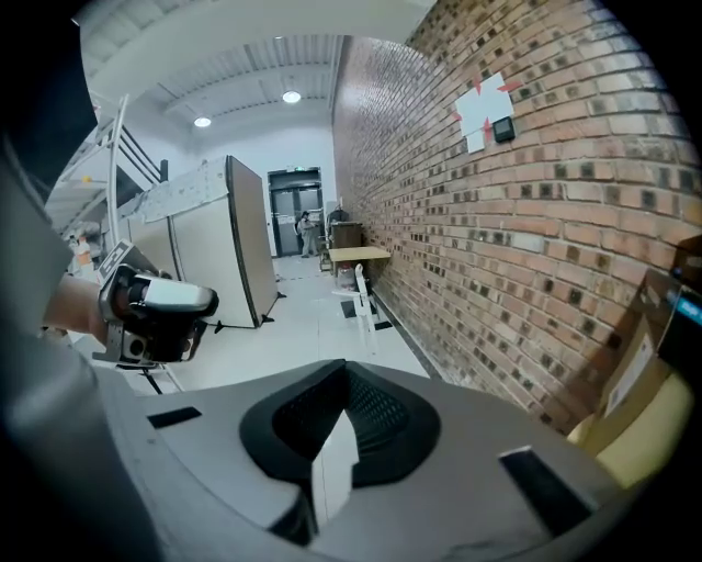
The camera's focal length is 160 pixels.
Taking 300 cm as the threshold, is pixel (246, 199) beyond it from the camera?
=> No.
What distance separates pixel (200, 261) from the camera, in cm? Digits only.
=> 142.8
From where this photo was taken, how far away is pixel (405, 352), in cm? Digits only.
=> 127.6
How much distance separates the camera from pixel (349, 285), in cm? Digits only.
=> 223.5
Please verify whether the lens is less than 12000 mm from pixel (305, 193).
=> Yes.
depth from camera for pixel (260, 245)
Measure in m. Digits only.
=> 1.937
